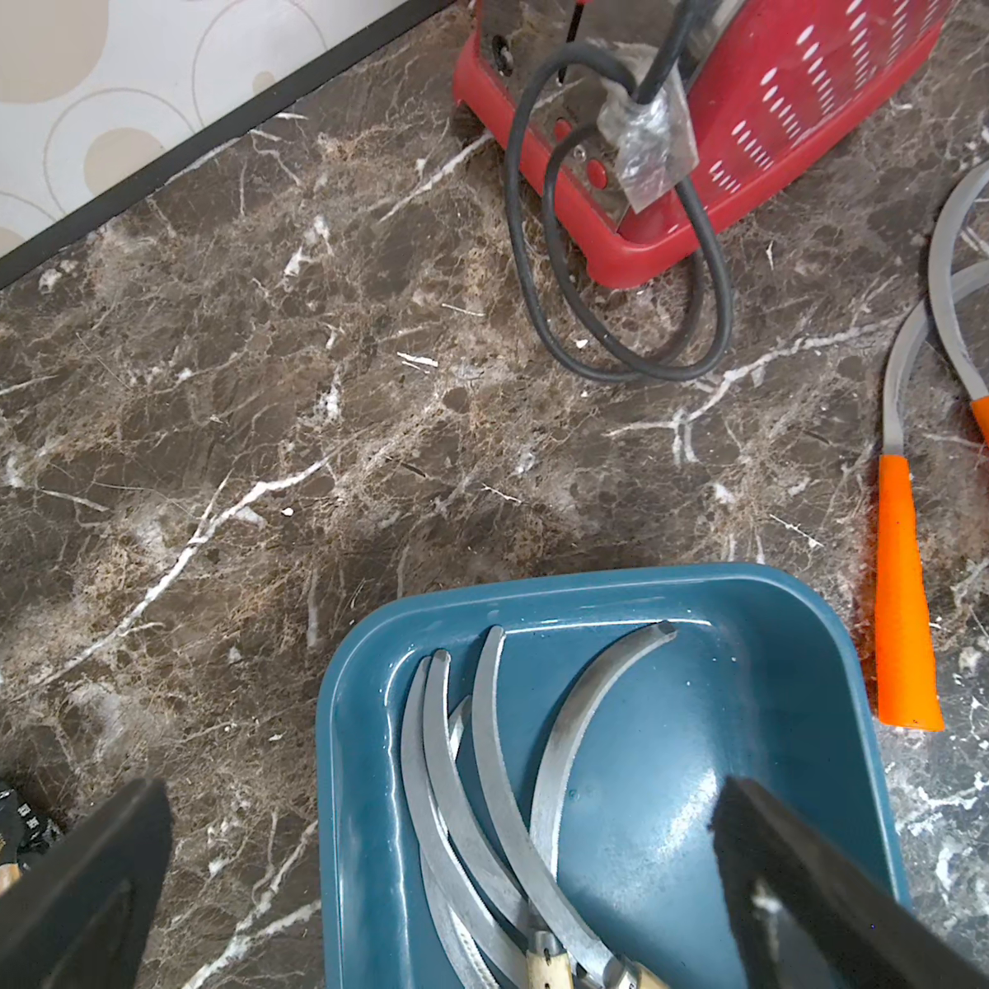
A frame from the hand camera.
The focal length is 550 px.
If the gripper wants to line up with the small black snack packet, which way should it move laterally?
Left
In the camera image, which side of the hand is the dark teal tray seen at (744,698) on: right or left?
Right
